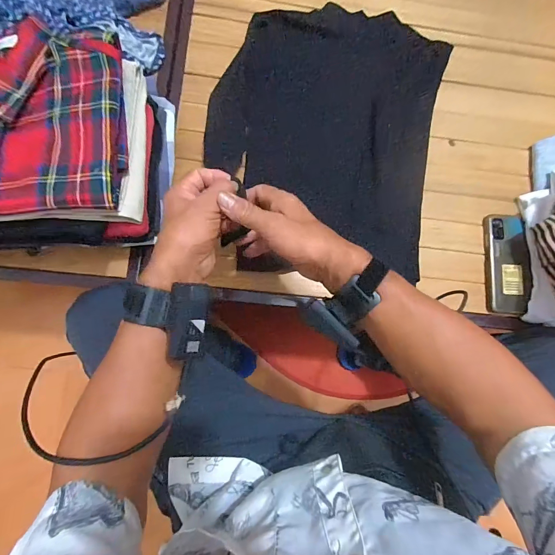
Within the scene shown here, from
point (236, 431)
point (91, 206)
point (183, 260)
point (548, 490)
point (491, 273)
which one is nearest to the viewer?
point (548, 490)

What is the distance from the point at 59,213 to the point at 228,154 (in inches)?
10.12

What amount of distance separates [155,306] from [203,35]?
50.2 centimetres

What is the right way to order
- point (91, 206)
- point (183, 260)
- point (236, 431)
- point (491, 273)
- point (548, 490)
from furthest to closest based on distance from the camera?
point (491, 273) > point (236, 431) > point (91, 206) > point (183, 260) > point (548, 490)

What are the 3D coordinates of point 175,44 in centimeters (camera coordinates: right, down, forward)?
(-16.9, -38.7, 55.7)

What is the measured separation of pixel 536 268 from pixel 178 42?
0.70 metres

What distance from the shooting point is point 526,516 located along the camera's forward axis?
0.692 feet

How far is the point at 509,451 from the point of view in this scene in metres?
0.24

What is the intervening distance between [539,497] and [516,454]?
34 millimetres

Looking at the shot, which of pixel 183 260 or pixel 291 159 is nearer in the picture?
pixel 183 260

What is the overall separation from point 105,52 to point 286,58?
28.2cm

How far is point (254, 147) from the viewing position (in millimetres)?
531

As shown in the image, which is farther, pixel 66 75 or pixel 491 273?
pixel 491 273

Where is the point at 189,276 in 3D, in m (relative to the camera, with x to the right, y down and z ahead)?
(-0.088, 0.000, 0.326)

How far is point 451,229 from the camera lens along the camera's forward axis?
0.55 metres

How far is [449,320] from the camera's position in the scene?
0.961ft

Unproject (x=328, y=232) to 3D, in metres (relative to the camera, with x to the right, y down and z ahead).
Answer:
(0.051, -0.044, 0.321)

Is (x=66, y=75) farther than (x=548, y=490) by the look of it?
Yes

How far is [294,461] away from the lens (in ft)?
1.36

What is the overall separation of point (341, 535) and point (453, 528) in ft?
0.28

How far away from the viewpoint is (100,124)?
14.76 inches

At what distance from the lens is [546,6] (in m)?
0.63

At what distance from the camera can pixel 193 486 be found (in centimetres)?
38.0
